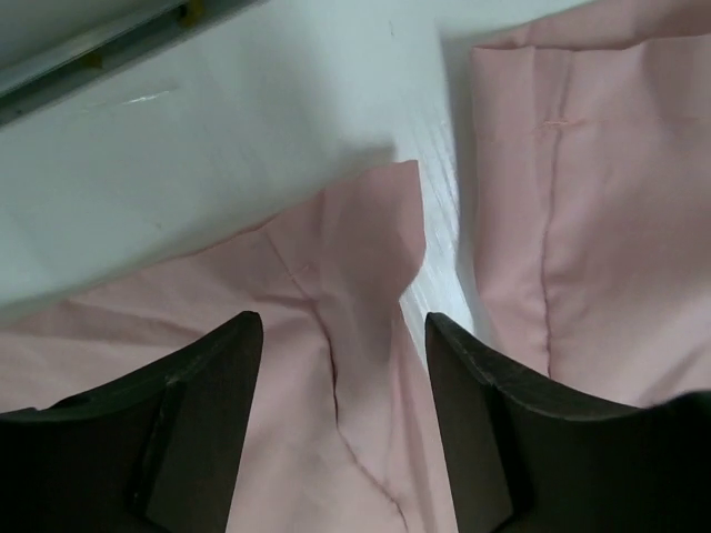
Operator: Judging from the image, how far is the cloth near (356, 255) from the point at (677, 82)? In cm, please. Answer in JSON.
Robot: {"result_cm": 12.2}
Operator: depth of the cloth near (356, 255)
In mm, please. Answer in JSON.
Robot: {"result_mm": 154}
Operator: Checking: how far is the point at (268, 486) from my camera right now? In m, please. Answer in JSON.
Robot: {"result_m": 0.196}
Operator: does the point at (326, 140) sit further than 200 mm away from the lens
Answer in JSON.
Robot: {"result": false}
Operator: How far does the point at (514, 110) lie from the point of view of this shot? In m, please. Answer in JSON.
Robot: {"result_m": 0.145}
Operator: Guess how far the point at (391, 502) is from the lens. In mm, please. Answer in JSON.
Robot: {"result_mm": 204}
